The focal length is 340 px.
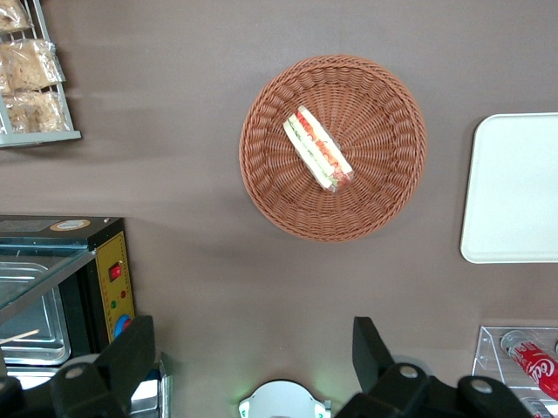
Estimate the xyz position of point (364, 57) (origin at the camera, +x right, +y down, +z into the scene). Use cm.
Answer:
(13.4, -25.1, 54.2)

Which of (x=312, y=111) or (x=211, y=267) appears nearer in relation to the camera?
(x=312, y=111)

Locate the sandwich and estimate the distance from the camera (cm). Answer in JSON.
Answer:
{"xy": [317, 151], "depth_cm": 48.8}

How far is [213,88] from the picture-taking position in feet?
1.856

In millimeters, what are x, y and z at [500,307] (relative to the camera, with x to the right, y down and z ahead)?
(427, 183, 653)

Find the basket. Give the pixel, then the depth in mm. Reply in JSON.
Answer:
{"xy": [383, 183], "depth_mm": 579}

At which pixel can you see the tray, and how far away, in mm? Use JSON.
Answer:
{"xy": [513, 187], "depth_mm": 586}

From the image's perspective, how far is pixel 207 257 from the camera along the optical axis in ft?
2.140

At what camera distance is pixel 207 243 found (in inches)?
25.36

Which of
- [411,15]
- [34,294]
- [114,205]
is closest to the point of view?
[34,294]

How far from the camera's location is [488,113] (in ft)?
1.825

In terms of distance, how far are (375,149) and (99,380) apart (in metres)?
0.536

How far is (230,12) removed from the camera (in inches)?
20.97

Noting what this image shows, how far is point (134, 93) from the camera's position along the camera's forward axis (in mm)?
574

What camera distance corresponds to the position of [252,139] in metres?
0.542

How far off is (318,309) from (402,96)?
0.418 m

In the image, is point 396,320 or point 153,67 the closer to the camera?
point 153,67

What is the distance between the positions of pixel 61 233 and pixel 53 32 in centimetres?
33.1

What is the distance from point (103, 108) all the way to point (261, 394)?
2.061ft

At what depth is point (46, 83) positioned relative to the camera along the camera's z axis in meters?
0.539
